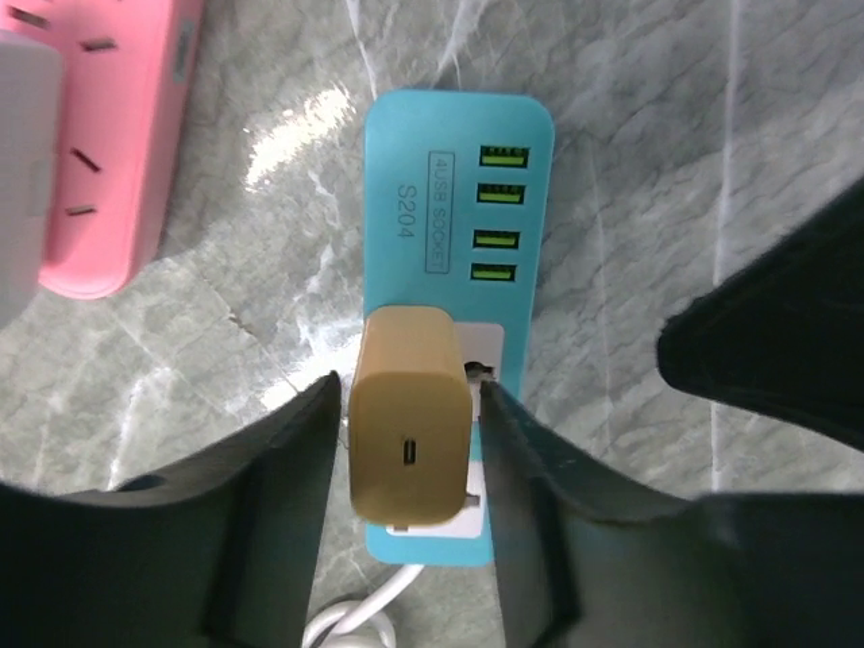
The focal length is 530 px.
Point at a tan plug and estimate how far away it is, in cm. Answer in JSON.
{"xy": [409, 405], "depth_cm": 11.5}
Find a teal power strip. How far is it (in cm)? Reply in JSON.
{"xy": [456, 161], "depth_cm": 13.6}
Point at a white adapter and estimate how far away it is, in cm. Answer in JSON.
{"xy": [31, 66], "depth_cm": 10.7}
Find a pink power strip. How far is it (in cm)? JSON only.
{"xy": [127, 50], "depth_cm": 12.6}
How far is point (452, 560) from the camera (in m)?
0.191
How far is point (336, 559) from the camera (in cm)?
23.3
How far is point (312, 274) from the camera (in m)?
0.180
